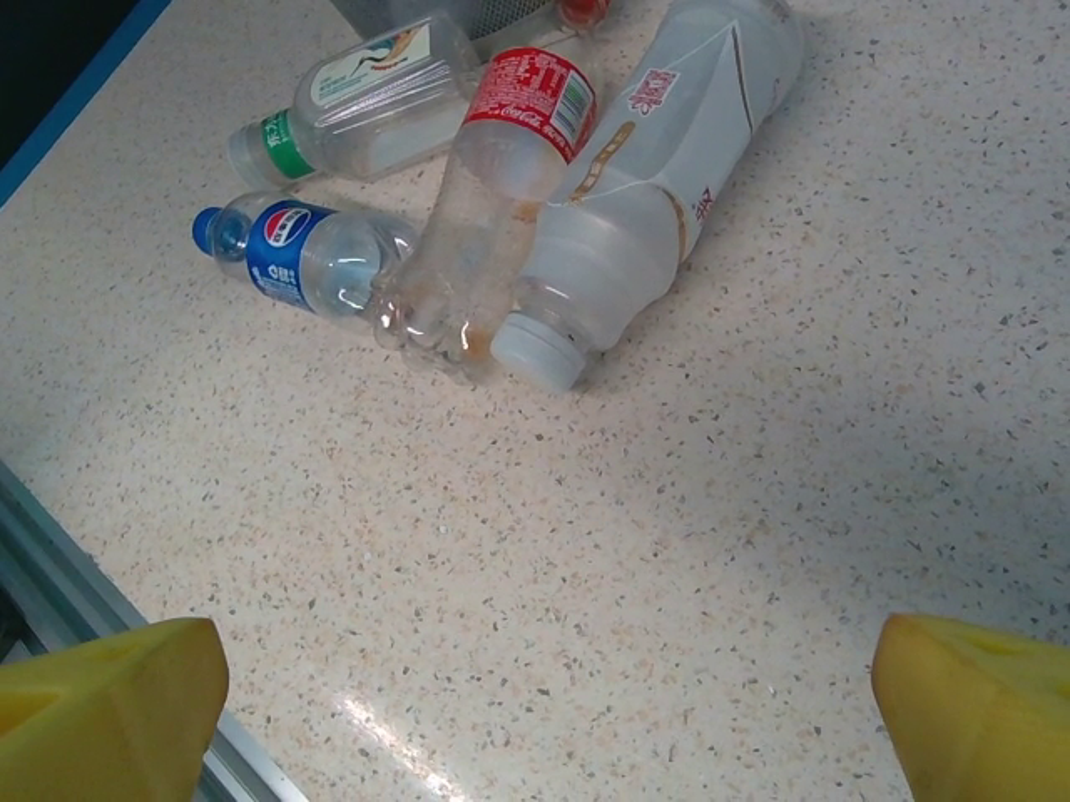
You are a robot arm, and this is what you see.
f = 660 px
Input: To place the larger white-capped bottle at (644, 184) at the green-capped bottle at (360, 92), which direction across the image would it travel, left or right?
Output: Left
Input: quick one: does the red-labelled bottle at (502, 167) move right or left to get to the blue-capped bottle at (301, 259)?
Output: Left
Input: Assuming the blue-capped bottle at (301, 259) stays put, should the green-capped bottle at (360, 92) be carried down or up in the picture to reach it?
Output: Down
